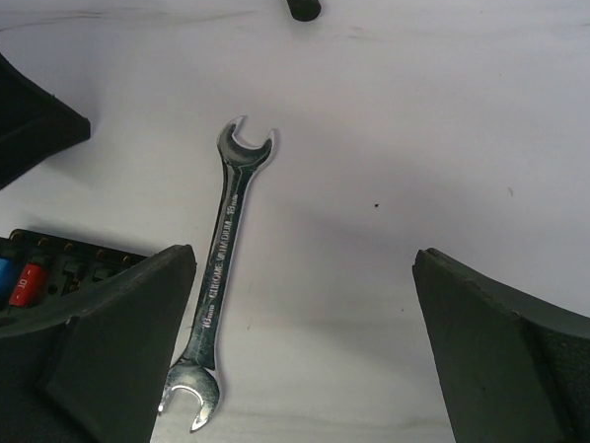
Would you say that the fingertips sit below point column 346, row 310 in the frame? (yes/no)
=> No
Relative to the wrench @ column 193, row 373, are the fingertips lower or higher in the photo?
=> Higher
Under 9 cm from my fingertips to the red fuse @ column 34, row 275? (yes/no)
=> No
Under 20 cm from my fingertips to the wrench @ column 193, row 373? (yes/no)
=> Yes
